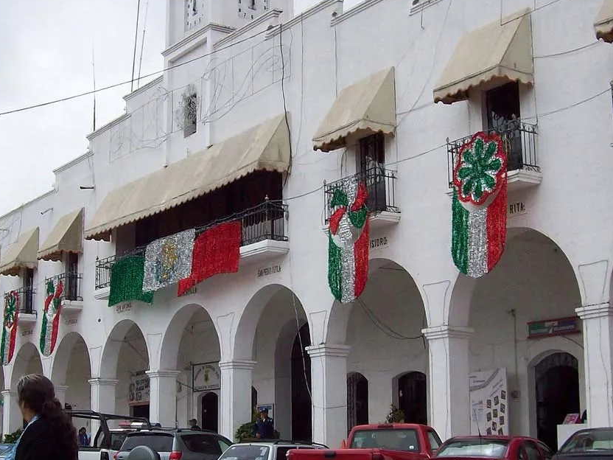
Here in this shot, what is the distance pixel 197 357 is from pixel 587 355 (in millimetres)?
17673

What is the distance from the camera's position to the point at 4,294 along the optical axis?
40244 millimetres

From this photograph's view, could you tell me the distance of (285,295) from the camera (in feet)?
93.9

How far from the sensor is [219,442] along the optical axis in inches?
874

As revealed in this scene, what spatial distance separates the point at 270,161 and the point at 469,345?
6.12 m

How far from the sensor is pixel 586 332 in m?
18.3

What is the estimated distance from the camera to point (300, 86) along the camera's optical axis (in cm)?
2551

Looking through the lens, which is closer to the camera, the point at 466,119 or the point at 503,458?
the point at 503,458

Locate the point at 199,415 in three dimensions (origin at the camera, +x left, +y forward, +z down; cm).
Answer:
(329, 3311, 569)

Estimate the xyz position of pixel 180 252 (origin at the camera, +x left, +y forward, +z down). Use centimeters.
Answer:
(327, 2797, 58)

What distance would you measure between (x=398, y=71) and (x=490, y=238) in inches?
187

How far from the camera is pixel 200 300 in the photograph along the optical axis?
28.4 meters

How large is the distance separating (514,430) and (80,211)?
17.5 m

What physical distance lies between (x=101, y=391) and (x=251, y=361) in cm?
793

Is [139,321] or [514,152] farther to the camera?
[139,321]

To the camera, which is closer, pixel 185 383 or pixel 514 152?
pixel 514 152

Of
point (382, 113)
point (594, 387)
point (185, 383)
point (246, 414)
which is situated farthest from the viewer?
point (185, 383)

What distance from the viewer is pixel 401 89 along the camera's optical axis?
22.6 m

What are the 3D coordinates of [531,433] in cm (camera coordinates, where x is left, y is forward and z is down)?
(-463, 2259, 420)

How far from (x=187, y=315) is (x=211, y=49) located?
723cm

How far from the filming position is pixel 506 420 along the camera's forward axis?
2285cm

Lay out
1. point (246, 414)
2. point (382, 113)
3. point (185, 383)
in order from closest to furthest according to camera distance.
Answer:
point (382, 113) < point (246, 414) < point (185, 383)

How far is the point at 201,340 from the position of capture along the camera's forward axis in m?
33.8
